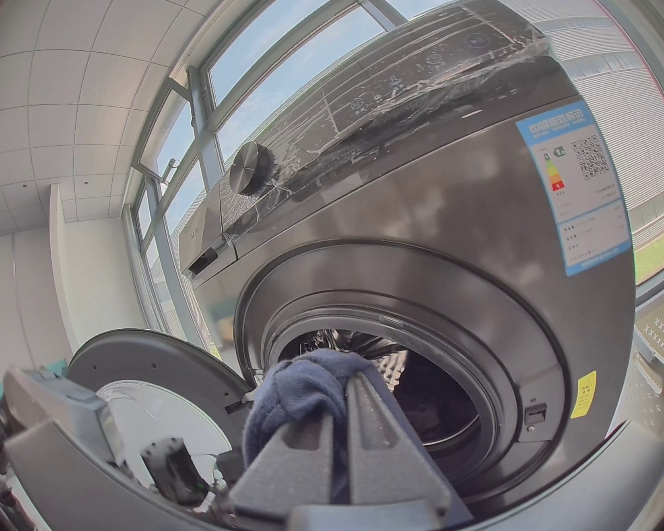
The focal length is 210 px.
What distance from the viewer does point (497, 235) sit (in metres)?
0.115

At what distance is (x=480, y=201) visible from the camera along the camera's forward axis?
116mm

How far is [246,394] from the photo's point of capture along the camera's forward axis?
30.5 centimetres

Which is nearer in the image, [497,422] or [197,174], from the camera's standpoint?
[497,422]

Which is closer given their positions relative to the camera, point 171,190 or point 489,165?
point 489,165

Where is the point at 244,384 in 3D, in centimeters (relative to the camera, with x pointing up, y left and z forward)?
(-20.4, 14.9, 31.5)

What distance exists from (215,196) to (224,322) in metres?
0.204

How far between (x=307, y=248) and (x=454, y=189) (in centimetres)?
13.4

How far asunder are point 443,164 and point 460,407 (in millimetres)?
402

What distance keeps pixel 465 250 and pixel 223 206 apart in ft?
0.891

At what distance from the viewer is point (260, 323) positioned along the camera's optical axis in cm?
27.9

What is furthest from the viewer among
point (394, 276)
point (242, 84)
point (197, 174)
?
point (197, 174)

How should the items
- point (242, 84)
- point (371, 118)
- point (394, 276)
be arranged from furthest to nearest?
point (242, 84), point (394, 276), point (371, 118)

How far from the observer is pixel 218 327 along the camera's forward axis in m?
0.345

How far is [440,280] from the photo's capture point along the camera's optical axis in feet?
0.479

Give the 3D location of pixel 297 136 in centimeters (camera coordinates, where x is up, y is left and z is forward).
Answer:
(11.8, 3.1, 17.0)

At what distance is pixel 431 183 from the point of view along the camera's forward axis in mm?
129

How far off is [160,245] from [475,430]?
2986 millimetres

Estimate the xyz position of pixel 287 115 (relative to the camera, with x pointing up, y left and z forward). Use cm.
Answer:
(15.1, 4.5, 17.9)

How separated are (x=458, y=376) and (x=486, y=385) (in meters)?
0.028

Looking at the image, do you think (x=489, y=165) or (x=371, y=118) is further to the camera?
(x=371, y=118)

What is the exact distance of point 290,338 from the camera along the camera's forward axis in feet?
0.800

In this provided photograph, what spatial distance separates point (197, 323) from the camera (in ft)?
6.673
